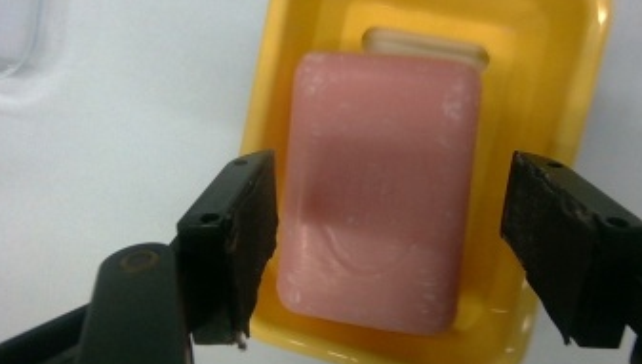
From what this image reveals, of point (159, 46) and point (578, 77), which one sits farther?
point (159, 46)

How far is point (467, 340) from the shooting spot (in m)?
0.12

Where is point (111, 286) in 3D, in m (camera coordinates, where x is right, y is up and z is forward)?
(-0.031, -0.015, 0.064)

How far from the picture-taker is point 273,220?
9.9cm

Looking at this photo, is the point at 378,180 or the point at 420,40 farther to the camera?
the point at 420,40

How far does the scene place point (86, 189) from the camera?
17.9cm

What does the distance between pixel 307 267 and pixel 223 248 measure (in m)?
0.03

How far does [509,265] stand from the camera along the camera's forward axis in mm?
107

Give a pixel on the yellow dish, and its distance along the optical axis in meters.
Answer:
(576, 21), 0.102 meters

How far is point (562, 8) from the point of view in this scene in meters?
0.11

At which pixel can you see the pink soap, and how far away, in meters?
(380, 187), 0.093 meters

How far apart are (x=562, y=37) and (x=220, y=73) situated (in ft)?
0.39

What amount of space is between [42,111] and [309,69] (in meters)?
0.14

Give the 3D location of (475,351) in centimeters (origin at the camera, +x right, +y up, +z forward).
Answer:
(4.4, -4.8, 11.7)

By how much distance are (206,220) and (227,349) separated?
11.6 cm

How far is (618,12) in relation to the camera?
127 mm

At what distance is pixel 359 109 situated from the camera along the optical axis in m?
0.09

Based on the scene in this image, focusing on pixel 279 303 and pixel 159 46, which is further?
pixel 159 46

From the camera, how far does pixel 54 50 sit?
17.6 centimetres
